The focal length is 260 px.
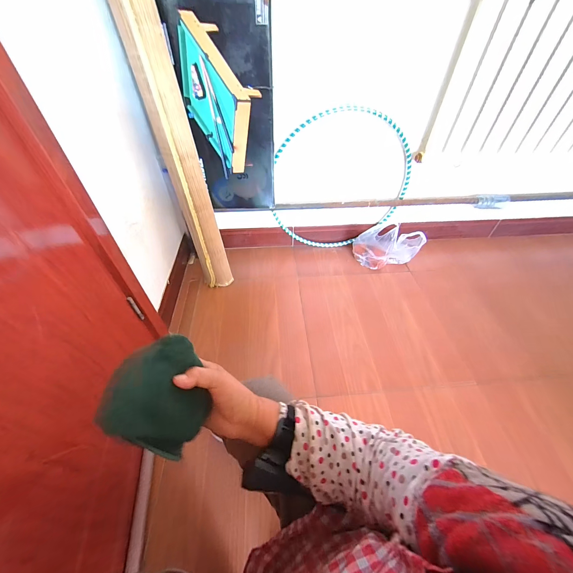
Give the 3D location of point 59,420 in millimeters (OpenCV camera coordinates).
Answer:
(-426, 251, 486)

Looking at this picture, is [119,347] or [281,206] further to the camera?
[281,206]

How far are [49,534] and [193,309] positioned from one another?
2.647ft

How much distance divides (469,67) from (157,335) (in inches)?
61.73

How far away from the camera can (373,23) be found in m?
1.001

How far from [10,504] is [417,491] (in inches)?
21.53

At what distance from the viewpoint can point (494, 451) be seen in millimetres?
852

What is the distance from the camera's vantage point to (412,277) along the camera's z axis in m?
1.444

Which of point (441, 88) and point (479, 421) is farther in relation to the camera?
point (441, 88)

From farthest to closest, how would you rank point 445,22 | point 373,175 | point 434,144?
point 373,175 → point 434,144 → point 445,22

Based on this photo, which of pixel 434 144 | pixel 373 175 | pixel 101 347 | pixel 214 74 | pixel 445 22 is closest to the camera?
pixel 101 347

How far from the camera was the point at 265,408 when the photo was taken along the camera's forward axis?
1.133 ft

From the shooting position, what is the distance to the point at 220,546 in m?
0.672

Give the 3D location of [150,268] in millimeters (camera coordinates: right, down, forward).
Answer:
(-503, -66, 959)

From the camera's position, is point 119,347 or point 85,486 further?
point 119,347

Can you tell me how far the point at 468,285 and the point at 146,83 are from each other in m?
1.650

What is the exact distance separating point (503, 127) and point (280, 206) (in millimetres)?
1074

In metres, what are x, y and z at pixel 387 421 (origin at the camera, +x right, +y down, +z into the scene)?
(0.347, 0.466, 0.891)

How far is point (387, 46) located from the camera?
40.55 inches

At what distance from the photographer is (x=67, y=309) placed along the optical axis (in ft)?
1.794

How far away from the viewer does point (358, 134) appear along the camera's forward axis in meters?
1.156

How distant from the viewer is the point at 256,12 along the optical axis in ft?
2.528

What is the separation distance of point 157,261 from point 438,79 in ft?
4.380
